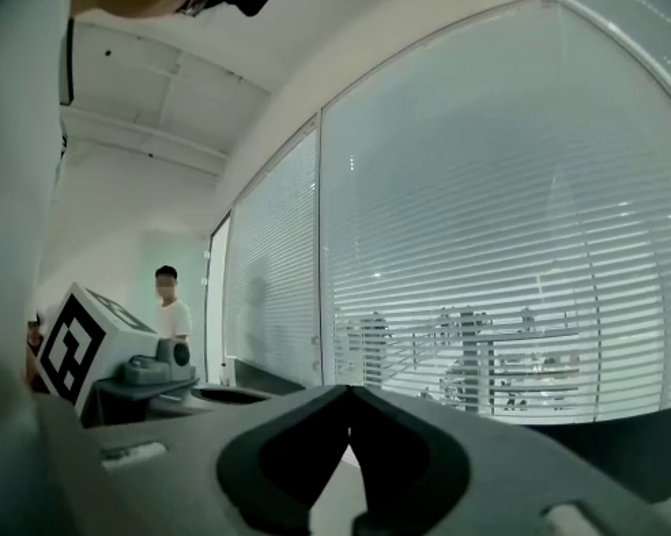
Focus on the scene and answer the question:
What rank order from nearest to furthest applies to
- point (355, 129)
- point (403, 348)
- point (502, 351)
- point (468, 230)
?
point (502, 351) → point (468, 230) → point (403, 348) → point (355, 129)

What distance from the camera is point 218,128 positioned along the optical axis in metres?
2.098

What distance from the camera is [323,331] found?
0.682 meters

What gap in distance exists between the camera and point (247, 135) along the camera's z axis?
6.544 feet

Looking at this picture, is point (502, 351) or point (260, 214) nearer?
point (502, 351)

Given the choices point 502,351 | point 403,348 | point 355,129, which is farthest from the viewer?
point 355,129

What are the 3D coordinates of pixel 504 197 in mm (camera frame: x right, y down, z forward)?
(360, -158, 351)

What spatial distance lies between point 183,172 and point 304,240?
2.768 meters

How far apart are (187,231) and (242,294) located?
5.637 feet

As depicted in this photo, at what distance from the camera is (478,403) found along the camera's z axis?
1.038ft

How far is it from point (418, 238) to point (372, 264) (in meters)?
0.153

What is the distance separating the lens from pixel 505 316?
32.1 centimetres

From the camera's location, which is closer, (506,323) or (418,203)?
(506,323)

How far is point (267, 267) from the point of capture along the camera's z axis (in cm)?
104.5

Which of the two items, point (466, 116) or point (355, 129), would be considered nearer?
point (466, 116)

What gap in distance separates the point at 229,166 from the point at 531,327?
2886mm

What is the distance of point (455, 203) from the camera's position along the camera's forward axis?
43.2 centimetres

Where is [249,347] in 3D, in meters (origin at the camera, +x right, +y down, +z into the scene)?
(-0.497, 0.450, 1.088)

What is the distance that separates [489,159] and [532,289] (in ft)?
1.017

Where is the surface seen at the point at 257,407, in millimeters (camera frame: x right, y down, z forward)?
(-34, 58, 73)

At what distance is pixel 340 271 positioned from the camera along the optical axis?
0.669 metres

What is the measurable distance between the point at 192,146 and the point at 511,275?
3.350 meters

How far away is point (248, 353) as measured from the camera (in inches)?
43.22
